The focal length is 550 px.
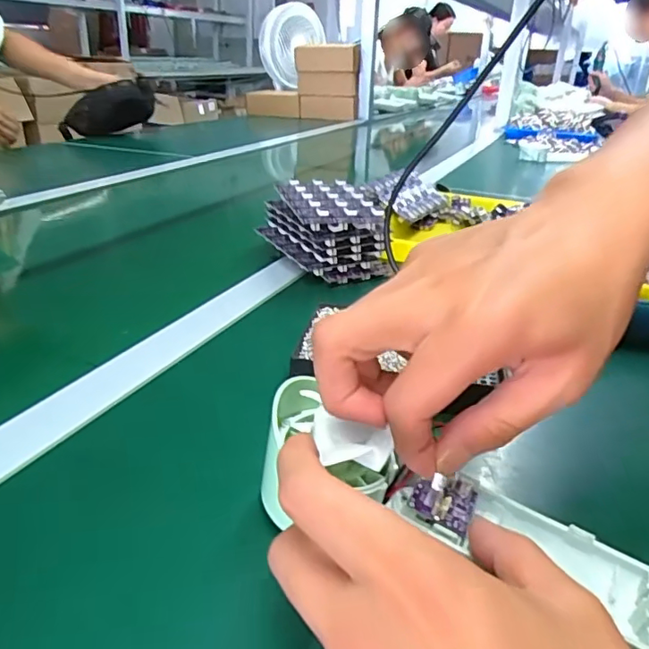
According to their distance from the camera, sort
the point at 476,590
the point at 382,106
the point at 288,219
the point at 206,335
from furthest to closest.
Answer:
the point at 382,106, the point at 288,219, the point at 206,335, the point at 476,590

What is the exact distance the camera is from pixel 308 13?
2199 mm

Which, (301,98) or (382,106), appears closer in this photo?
(301,98)

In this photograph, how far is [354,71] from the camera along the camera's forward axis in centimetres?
163.0

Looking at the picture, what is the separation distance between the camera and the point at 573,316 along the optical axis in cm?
20.3

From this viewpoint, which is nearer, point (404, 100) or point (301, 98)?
point (301, 98)

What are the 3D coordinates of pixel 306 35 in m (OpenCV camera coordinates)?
(-0.075, -1.182, 2.232)

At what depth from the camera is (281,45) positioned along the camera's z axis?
2.12m

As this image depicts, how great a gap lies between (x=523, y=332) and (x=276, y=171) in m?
1.71

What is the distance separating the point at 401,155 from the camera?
8.857 ft

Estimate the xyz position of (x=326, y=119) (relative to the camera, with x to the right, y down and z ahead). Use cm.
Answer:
(0.7, -65.5, 174.3)

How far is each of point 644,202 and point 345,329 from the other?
14.0 cm

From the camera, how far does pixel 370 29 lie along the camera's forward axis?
1604 mm

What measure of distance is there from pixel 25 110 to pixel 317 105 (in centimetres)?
124.4

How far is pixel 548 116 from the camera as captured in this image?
1416 mm

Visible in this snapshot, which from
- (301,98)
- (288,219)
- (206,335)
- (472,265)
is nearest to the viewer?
(472,265)

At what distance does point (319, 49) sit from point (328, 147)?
29.3cm

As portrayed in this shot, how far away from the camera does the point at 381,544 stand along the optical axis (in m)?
0.15

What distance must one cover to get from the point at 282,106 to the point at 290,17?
48.7 cm

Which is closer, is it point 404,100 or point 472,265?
point 472,265

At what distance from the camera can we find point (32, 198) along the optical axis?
741mm

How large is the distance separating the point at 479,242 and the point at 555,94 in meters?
1.81

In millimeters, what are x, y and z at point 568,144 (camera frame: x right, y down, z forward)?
(584, -431, 1305)
